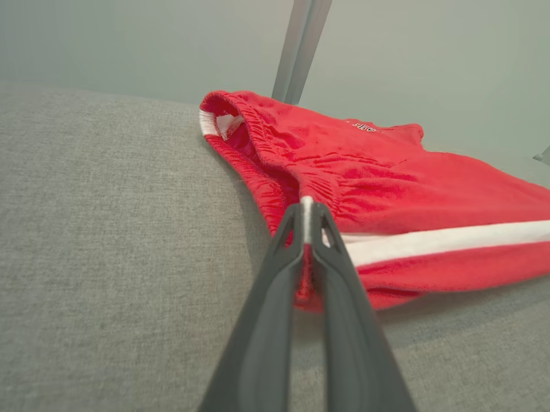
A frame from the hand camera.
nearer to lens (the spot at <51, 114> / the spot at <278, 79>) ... The spot at <51, 114>.
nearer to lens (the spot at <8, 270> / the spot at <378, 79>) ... The spot at <8, 270>.
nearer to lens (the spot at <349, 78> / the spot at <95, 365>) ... The spot at <95, 365>.
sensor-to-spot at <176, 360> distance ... 5 inches.
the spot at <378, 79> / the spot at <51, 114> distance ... 24 inches.
